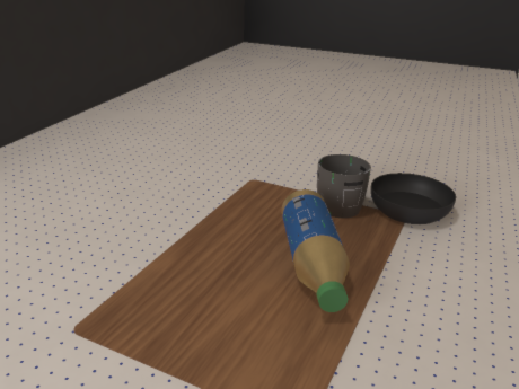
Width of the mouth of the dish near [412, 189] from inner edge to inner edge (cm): 12
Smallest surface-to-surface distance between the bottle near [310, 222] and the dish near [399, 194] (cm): 9
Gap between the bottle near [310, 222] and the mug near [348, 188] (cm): 3
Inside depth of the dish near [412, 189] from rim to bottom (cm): 3
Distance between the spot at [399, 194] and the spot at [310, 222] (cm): 25
